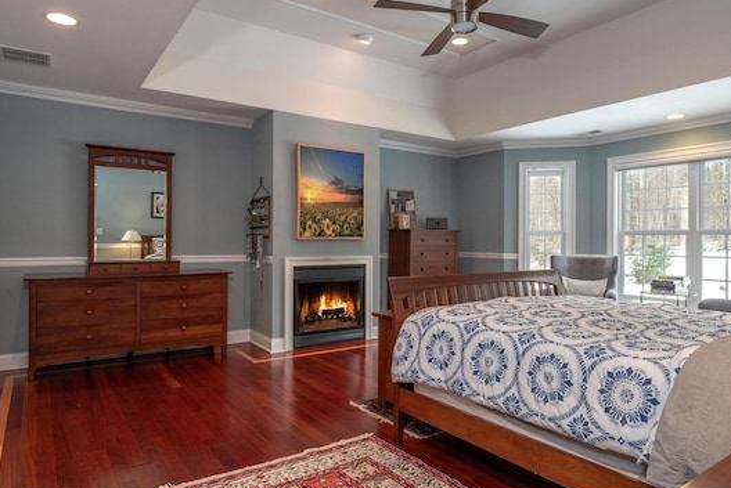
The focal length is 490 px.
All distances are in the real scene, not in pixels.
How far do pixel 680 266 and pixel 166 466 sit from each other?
562 centimetres

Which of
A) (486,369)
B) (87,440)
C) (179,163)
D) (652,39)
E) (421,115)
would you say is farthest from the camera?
(421,115)

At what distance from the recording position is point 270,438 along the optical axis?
290 cm

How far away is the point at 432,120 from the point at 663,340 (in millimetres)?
4690

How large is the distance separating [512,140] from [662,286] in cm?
252

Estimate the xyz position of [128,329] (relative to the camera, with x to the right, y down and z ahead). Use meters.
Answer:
(-2.08, 0.75, 4.38)

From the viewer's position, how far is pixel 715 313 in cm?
273

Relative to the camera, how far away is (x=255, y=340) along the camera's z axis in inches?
214

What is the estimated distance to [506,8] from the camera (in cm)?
422

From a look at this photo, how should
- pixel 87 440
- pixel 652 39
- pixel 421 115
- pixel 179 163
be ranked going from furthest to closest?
pixel 421 115 > pixel 179 163 > pixel 652 39 > pixel 87 440

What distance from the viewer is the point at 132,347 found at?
4.40m

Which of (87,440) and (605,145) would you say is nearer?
(87,440)

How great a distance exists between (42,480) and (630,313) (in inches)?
124

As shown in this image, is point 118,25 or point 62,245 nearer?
point 118,25

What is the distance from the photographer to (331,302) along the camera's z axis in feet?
18.1

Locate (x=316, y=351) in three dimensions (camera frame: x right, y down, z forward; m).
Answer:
(-0.50, 1.11, 5.08)

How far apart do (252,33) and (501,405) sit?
410cm

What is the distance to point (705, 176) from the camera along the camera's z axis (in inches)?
212

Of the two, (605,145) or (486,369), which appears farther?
(605,145)

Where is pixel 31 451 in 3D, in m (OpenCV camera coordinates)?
(-1.82, 1.13, 2.74)

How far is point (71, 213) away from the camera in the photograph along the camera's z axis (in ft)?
15.1

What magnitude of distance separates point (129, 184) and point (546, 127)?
14.9 feet

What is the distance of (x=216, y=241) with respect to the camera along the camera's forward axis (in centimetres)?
533
